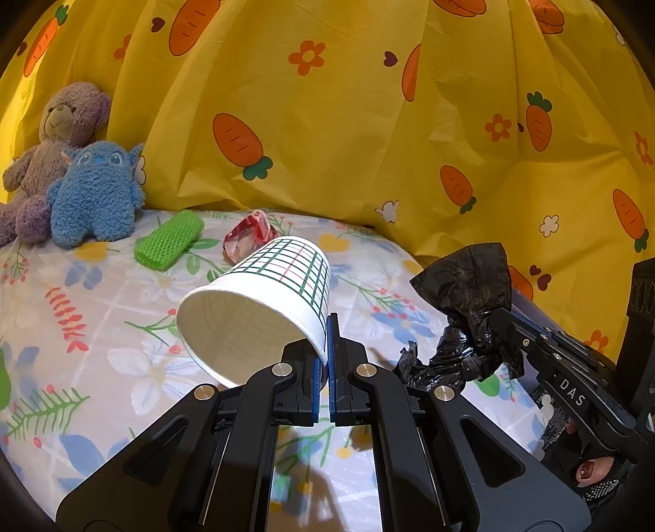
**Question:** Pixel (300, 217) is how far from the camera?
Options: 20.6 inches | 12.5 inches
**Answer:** 20.6 inches

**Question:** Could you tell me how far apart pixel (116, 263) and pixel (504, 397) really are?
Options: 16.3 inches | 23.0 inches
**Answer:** 23.0 inches

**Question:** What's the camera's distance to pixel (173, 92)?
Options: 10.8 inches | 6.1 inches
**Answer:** 10.8 inches

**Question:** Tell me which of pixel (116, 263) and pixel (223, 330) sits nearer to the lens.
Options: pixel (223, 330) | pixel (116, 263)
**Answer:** pixel (223, 330)

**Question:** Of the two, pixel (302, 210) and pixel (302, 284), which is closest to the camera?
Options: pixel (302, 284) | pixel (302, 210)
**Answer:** pixel (302, 284)

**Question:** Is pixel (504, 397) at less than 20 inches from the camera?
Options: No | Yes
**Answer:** Yes

